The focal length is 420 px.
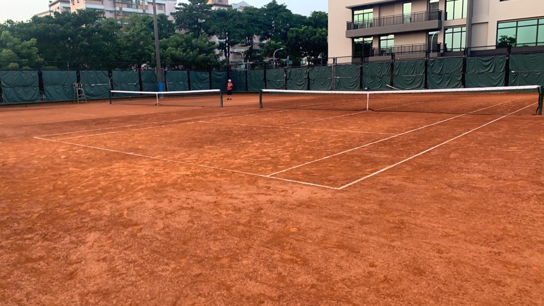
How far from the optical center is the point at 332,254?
3.69 meters

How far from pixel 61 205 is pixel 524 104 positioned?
1984 cm

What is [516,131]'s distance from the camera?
10.7 meters

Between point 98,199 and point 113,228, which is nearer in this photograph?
point 113,228

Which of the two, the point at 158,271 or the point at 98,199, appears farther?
the point at 98,199

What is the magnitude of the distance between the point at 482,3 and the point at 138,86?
1269 inches

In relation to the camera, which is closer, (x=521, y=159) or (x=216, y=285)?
(x=216, y=285)

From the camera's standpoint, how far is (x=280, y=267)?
3.46m

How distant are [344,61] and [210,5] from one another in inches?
1475

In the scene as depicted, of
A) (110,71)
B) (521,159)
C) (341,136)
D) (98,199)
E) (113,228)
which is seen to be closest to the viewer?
(113,228)

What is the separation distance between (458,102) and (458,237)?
19.6m

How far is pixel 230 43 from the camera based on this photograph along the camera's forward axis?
75.3 metres

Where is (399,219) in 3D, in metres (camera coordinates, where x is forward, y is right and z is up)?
(4.51, 1.38, -0.72)

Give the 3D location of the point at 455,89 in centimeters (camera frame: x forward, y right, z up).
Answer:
(1514, 664, 229)

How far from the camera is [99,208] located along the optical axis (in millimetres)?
5199

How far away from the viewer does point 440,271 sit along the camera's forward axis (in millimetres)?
3308

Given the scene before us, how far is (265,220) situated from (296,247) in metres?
0.81

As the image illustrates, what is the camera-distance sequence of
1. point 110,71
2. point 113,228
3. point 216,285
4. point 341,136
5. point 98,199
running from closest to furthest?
point 216,285 → point 113,228 → point 98,199 → point 341,136 → point 110,71

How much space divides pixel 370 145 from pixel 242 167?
3.27 m

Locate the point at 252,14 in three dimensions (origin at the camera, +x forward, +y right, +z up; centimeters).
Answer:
(7532, -359, 2494)

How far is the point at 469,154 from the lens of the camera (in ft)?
25.9

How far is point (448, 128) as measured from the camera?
11.7 meters

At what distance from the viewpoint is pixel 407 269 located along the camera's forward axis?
3363 millimetres
